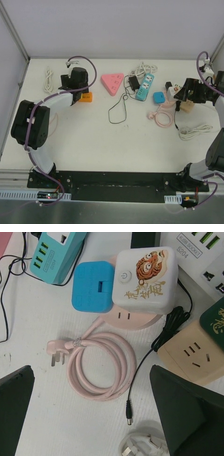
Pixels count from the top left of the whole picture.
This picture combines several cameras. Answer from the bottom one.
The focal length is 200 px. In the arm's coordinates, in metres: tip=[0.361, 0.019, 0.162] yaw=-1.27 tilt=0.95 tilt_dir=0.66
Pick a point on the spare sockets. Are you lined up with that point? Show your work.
Spare sockets: at (145, 281)
Going straight down, the gripper lands at: (140, 356)
Error right in the picture ≈ 0.026 m
Error up in the picture ≈ 0.078 m
Picture right, in the arm's axes = (cos(yaw), sin(yaw)) = (cos(-1.27), sin(-1.27)) = (0.296, -0.955)
Picture up, in the arm's axes = (-sin(yaw), cos(yaw)) = (0.955, 0.296)
Move = error right × picture right + error up × picture up = 0.026 × (0.296, -0.955) + 0.078 × (0.955, 0.296) = (0.082, -0.002) m
New position = tip + move = (0.361, 0.019) + (0.082, -0.002) = (0.443, 0.017) m
Distance to move = √(0.082² + (-0.002)²) = 0.082 m
Lined up (within 0.02 m)? 0.082 ≥ 0.02, so no
